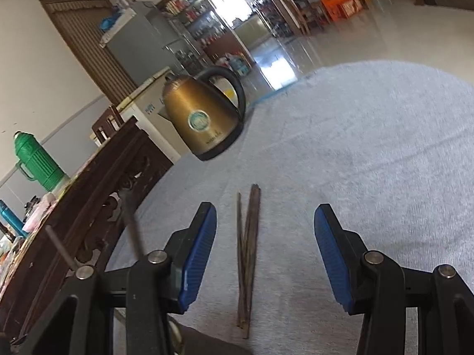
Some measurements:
### A list of the two items meant to run from left to right was accidentally written right to left. Which item heads that mistaken list, the kettle seen at (206, 119) or the green flask seen at (53, 177)?
the kettle

### Seen from the camera, in which direction would pushing the green flask seen at (53, 177) sideways first bring it nearer to the kettle seen at (206, 119): right or left?
right

